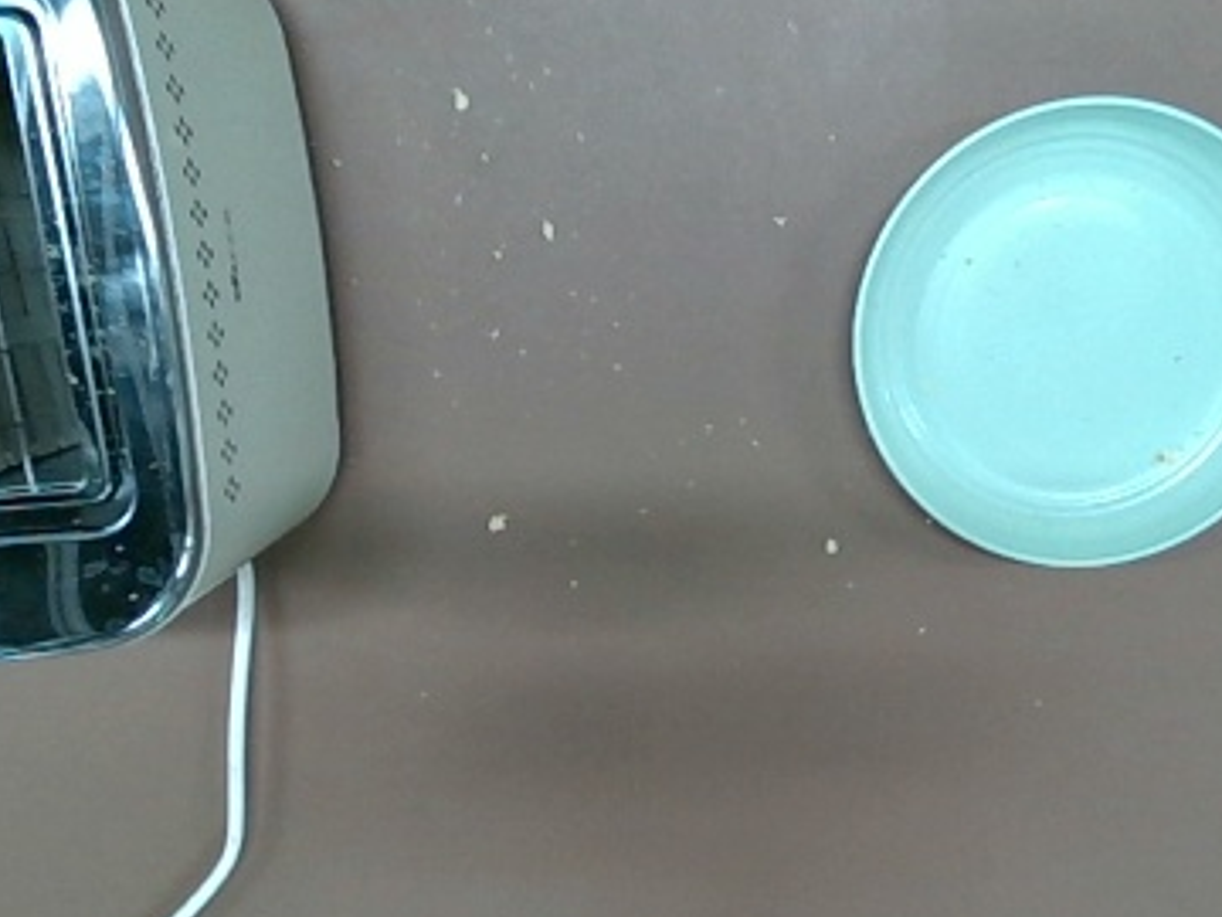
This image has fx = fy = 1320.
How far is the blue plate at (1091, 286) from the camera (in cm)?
56.0
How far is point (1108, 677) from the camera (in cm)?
60.7
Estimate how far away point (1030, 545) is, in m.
0.579
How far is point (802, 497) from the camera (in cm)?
59.1
